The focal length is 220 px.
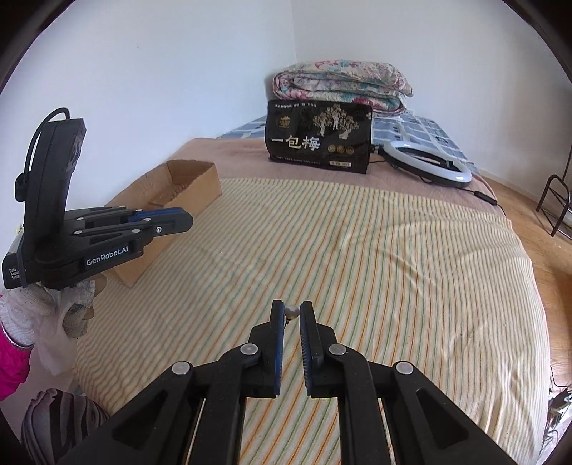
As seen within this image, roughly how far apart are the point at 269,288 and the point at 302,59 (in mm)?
1697

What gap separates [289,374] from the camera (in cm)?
17.3

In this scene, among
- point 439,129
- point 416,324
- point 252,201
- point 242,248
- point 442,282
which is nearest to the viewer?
point 416,324

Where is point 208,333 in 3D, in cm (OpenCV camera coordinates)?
(-8.3, 8.8, 20.6)

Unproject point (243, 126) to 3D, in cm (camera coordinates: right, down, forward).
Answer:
(-20.8, -57.0, 90.3)

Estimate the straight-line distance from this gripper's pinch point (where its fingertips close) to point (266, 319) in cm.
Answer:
9.6

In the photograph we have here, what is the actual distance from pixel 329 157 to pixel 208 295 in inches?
14.17

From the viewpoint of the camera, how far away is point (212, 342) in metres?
0.199

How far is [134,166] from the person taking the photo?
514 millimetres

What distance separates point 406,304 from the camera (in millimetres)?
209

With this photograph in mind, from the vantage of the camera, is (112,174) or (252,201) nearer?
(252,201)

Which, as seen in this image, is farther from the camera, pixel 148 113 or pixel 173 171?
pixel 148 113

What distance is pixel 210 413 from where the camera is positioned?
0.141 feet

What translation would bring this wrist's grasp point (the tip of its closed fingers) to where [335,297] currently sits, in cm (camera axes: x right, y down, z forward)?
(5.0, 1.5, 9.8)

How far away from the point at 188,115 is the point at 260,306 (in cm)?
75.6

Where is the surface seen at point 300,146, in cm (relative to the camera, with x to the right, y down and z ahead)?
(2.7, -22.1, 44.1)

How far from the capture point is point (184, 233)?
1.067 ft

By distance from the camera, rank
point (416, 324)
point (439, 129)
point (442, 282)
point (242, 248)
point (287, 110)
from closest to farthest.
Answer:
point (416, 324), point (442, 282), point (242, 248), point (287, 110), point (439, 129)

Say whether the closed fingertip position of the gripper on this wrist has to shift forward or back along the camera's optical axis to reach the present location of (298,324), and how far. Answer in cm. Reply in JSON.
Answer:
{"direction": "forward", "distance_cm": 8.0}

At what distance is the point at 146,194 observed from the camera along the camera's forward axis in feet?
1.286

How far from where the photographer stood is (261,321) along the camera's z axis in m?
0.215

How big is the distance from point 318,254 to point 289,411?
7.19 inches

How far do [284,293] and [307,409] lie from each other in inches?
4.89

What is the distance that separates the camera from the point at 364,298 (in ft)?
0.729

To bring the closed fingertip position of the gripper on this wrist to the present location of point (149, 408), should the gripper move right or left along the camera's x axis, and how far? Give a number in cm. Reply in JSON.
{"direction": "left", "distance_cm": 4.2}

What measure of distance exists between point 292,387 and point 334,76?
122.7cm

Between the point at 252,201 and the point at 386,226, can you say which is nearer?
the point at 386,226
